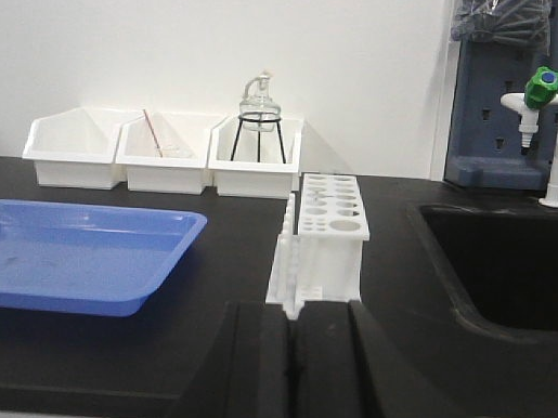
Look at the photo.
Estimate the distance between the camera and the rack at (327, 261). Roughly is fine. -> 542 millimetres
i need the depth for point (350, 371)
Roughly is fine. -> 94 millimetres
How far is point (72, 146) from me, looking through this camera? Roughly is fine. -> 1050 millimetres
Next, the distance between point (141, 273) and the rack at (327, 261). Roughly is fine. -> 224 millimetres
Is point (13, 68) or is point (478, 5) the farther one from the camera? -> point (13, 68)
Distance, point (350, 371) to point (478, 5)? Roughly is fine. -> 976 millimetres
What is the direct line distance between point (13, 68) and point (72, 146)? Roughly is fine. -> 227 millimetres
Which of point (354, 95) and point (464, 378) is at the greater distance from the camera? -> point (354, 95)
